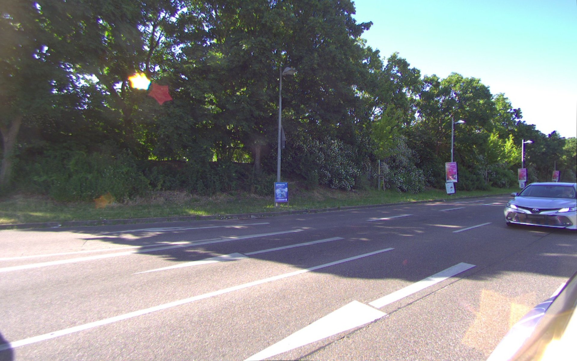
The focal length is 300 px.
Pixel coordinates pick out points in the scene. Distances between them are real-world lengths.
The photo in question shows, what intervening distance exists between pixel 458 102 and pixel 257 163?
23.3 metres

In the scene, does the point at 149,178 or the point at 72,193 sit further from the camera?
the point at 149,178

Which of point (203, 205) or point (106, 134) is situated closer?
point (203, 205)

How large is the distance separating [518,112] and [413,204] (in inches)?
1762

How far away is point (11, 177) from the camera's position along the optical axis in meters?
11.1

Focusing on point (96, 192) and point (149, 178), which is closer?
point (96, 192)

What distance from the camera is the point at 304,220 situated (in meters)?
10.6

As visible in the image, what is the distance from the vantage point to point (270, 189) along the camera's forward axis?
52.6 ft

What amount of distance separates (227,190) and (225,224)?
5.97 m

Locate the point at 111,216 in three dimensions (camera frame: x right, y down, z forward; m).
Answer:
(-5.69, 1.25, 9.81)

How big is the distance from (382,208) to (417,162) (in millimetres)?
19616

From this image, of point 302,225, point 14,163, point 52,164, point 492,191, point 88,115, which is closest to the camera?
point 302,225

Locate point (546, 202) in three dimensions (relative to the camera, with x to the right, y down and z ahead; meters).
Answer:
(7.79, 0.74, 8.89)

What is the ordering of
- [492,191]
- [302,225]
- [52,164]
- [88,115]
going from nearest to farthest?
[302,225] → [52,164] → [88,115] → [492,191]

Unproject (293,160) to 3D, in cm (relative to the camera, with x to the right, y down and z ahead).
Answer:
(57, -103, 1960)

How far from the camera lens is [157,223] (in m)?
9.79

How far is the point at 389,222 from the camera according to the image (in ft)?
34.0

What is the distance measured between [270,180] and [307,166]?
3.91 metres

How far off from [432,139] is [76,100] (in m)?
30.3

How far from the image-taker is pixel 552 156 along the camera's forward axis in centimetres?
4732

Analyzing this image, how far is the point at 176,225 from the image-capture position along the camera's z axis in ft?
30.5

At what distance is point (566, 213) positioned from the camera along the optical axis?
8440mm

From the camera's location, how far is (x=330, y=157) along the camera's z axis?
20.6 meters
